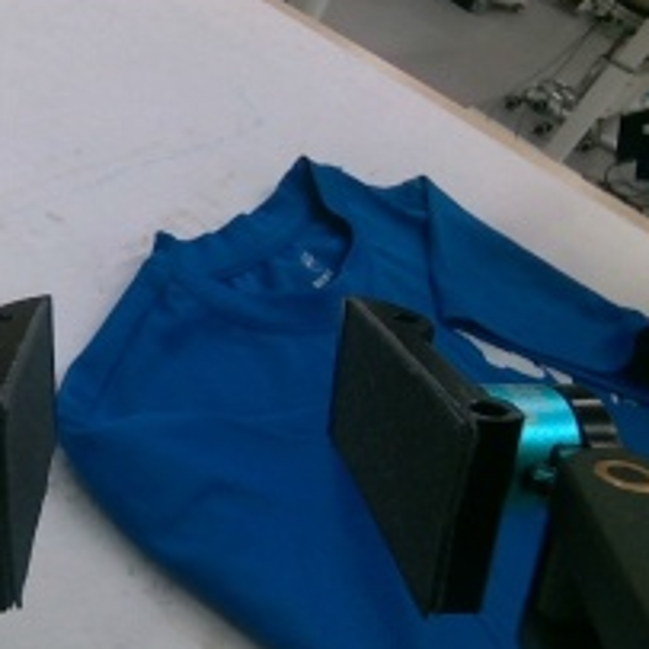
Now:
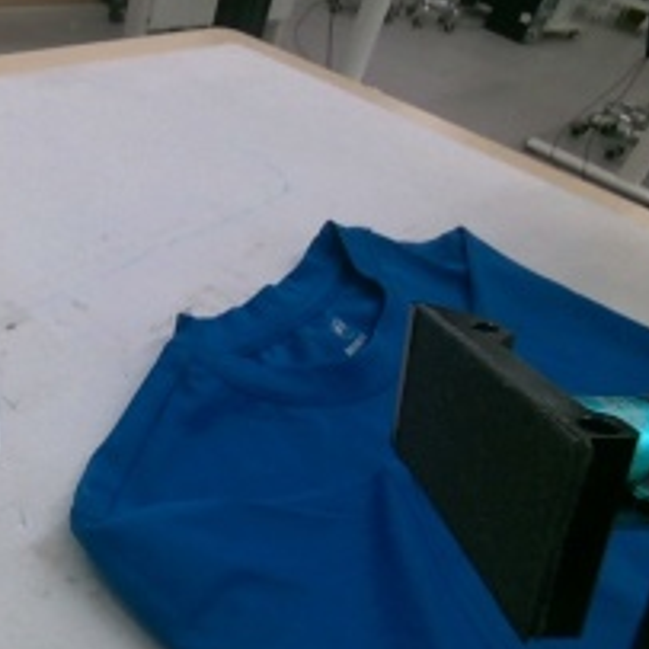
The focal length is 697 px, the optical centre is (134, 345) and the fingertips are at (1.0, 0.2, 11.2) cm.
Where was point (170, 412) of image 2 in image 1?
[148, 328]
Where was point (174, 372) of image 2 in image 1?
[152, 289]
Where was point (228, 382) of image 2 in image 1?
[204, 303]
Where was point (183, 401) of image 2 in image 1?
[160, 318]
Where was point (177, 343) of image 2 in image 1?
[156, 261]
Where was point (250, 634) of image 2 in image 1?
[224, 541]
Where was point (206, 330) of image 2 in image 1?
[182, 252]
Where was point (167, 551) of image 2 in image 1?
[146, 460]
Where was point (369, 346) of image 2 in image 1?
[335, 282]
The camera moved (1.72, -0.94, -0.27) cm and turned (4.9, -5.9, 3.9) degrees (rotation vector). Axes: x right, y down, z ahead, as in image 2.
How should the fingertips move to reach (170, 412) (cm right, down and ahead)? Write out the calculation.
In image 1: (148, 328)
Lens distortion: small
With the camera's turn undone = (148, 328) rotated by (-4.9, 5.9, -3.9) degrees = (221, 384)
Disparity in x = 221 - 170 = 51 px
Pixels from centre = 221 - 134 = 87 px
Depth = (focal length * move right - pixels from centre * move ahead) / disparity = (697 * 1.72 - 87 * (-0.27)) / 51 = (1198.84 - (-23.49)) / 51 = 1222.33 / 51 = 24.0 cm
Right of the camera = (x - centre x) * depth / focal length = (170 - 134) * 24.0 / 697 = 1.2 cm
Down from the camera = (y - centre y) * depth / focal length = (412 - 345) * 24.0 / 697 = 2.3 cm
From the fingertips = (right, down, depth) - fingertips = (1.2, 2.3, 24.0) - (1.0, 0.2, 11.2) = (0.2, 2.1, 12.8) cm
Is that point where the fingertips would close? no
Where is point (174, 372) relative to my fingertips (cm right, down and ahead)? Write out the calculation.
In image 1: (152, 289)
Lens distortion: small
With the camera's turn undone = (152, 289) rotated by (-4.9, 5.9, -3.9) degrees = (222, 345)
Disparity in x = 222 - 174 = 48 px
Pixels from centre = 222 - 134 = 88 px
Depth = (focal length * move right - pixels from centre * move ahead) / disparity = (697 * 1.72 - 88 * (-0.27)) / 48 = (1198.84 - (-23.76)) / 48 = 1222.6 / 48 = 25.5 cm
Right of the camera = (x - centre x) * depth / focal length = (174 - 134) * 25.5 / 697 = 1.5 cm
Down from the camera = (y - centre y) * depth / focal length = (372 - 345) * 25.5 / 697 = 1.0 cm
From the fingertips = (right, down, depth) - fingertips = (1.5, 1.0, 25.5) - (1.0, 0.2, 11.2) = (0.5, 0.8, 14.3) cm
Is that point where the fingertips would close? no
